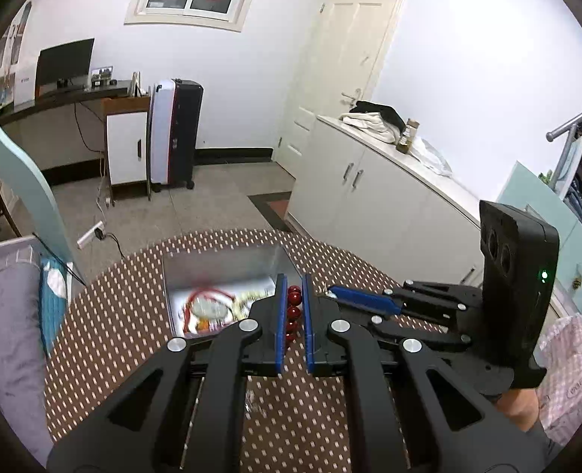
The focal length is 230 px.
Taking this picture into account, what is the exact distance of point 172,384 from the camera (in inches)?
1.97

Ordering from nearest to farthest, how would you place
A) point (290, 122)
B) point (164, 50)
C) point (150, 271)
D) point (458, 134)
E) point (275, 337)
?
point (275, 337), point (150, 271), point (458, 134), point (164, 50), point (290, 122)

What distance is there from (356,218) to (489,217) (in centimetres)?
105.2

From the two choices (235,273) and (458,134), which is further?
(458,134)

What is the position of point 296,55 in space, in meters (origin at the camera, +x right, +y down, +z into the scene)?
(0.050, -1.751, 1.774)

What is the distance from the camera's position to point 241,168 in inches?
83.65

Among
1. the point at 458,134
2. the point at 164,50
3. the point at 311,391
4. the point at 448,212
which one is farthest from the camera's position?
the point at 164,50

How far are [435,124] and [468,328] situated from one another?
4.591ft

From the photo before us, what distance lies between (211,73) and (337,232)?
1.652m

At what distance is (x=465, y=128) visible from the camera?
36.05 inches

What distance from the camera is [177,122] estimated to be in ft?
4.033

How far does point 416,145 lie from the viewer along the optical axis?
1.077m

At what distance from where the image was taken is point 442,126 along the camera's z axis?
3.379ft

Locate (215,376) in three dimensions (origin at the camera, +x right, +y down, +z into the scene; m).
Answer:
(-0.022, 0.040, 0.056)

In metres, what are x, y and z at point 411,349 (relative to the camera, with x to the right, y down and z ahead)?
(0.040, 0.039, 0.064)

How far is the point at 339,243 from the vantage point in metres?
1.269

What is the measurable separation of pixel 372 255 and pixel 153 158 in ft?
4.775

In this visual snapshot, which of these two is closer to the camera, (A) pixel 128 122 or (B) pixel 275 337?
(B) pixel 275 337

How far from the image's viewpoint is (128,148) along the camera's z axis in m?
1.069

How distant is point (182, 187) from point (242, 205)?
49.9 centimetres

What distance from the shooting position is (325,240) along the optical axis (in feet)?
4.420

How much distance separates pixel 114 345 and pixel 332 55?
7.159 ft

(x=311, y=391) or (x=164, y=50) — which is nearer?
(x=311, y=391)
